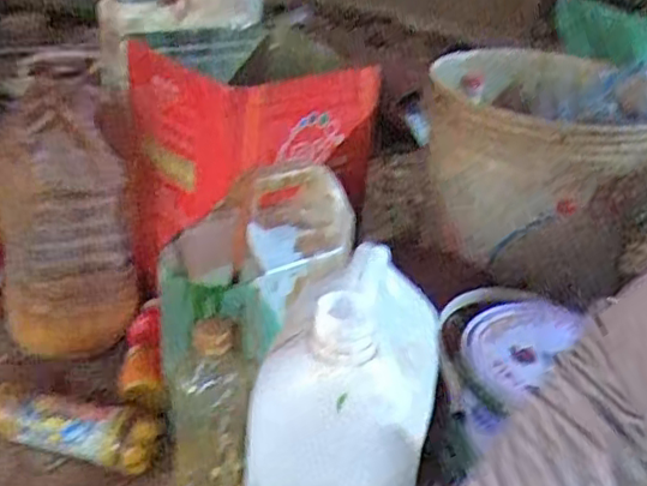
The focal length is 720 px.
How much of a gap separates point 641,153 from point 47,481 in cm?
71.1

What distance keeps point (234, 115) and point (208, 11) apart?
574 millimetres

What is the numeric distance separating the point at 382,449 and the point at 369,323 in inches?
3.34

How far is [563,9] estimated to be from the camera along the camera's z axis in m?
1.63

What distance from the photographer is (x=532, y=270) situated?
855mm

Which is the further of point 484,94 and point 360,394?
point 484,94

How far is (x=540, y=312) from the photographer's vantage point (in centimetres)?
68.9

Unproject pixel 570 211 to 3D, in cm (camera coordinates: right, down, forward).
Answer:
(27.5, -3.5, 80.0)

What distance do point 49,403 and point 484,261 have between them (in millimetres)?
494

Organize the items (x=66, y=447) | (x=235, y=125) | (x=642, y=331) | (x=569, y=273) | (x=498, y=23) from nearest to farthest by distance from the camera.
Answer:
(x=642, y=331), (x=66, y=447), (x=235, y=125), (x=569, y=273), (x=498, y=23)

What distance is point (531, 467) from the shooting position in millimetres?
340

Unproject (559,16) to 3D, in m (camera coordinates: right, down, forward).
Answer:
(0.531, -0.510, 1.613)

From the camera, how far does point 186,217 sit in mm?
917

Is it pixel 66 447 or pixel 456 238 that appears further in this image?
pixel 456 238

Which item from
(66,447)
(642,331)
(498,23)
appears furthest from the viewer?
(498,23)

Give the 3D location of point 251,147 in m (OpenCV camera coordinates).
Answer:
(-0.083, -0.110, 0.833)

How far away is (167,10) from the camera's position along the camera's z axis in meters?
1.11

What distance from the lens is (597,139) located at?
0.76m

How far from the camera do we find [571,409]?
35.2cm

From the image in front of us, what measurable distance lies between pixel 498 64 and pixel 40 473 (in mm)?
745

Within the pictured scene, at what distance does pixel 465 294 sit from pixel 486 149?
0.594 ft

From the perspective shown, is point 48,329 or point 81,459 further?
point 48,329

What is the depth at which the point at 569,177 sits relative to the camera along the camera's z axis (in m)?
0.78
